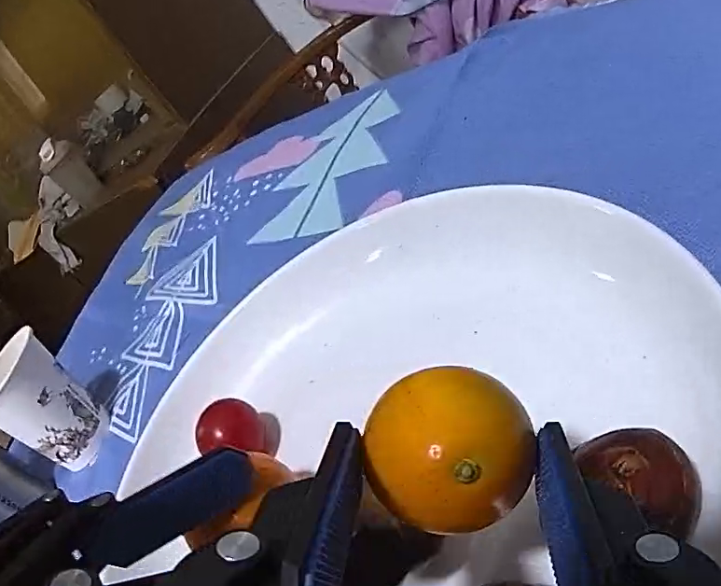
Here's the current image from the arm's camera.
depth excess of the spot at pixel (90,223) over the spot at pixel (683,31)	36.3 inches
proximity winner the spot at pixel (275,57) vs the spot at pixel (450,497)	the spot at pixel (450,497)
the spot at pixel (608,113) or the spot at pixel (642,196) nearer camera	the spot at pixel (642,196)
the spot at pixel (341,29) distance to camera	39.0 inches
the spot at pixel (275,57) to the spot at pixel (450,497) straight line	53.5 inches
